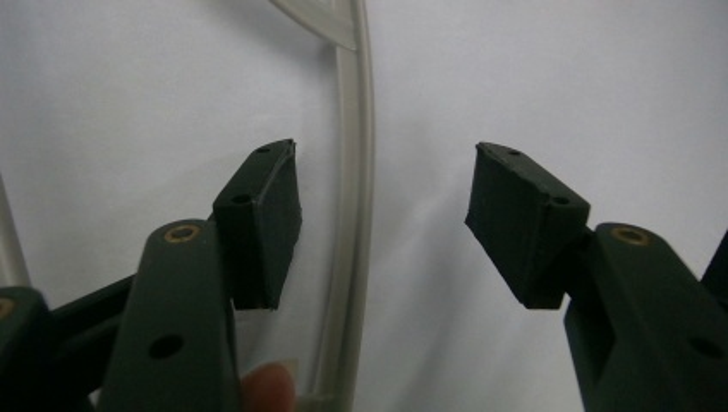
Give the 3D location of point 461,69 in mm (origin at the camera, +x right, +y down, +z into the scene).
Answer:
(33, -46, 126)

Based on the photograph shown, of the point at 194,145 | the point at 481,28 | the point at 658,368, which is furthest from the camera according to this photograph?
the point at 481,28

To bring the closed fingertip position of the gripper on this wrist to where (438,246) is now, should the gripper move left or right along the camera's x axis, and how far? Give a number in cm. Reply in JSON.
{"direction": "right", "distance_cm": 1.9}

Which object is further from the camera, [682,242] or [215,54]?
[682,242]

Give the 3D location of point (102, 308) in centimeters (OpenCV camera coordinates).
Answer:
(-4.6, 1.8, 6.4)

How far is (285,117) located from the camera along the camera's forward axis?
0.359 feet

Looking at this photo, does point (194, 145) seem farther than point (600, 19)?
No

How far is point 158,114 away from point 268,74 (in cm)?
3.2

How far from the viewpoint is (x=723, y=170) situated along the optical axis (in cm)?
15.1

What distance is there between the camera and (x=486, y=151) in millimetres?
92

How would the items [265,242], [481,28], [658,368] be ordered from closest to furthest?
[658,368]
[265,242]
[481,28]

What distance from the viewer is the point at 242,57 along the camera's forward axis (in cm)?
10.8

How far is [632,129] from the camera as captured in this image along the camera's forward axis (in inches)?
5.61

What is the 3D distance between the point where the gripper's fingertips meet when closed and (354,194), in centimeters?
0.9

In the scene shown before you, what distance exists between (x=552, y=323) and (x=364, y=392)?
2.64 inches

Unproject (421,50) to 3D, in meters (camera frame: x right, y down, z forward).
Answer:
(0.019, -0.052, 0.123)

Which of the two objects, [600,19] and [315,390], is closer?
[315,390]

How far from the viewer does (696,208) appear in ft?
0.48

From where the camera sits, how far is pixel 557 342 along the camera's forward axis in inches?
4.90

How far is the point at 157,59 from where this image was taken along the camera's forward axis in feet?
0.34

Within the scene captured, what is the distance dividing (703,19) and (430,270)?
16.5cm

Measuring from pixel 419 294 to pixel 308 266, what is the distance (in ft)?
0.12

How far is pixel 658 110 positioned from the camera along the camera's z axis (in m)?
0.15

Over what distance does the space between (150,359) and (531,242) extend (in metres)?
0.07

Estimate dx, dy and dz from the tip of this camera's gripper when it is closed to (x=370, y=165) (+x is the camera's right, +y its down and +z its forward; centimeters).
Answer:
(-0.3, -0.8, 0.5)

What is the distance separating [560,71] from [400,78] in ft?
0.21

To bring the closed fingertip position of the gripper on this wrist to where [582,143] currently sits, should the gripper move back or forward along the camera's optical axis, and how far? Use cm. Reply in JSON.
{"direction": "forward", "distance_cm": 2.8}
